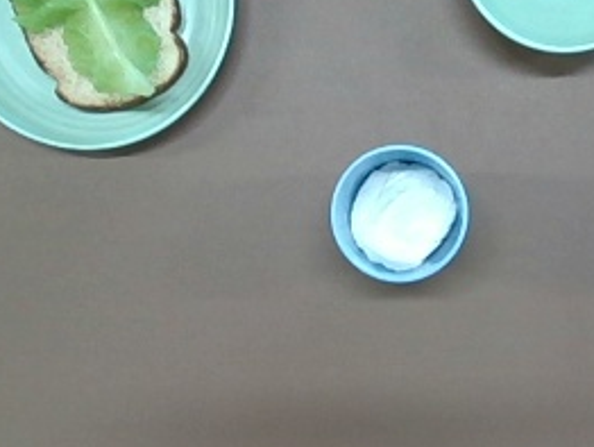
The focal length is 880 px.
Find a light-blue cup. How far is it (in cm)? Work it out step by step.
Location: (393, 155)
Edges: (400, 144), (400, 282)
Apparent span = 282 - 144 = 138 px
Physical span ≈ 8.6 cm
Distance from the camera = focal length · physical span / apparent span = 880 · 8.6 / 138 = 54.8 cm
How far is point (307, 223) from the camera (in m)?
0.610
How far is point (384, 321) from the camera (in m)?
0.617
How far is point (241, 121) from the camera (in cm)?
60.2
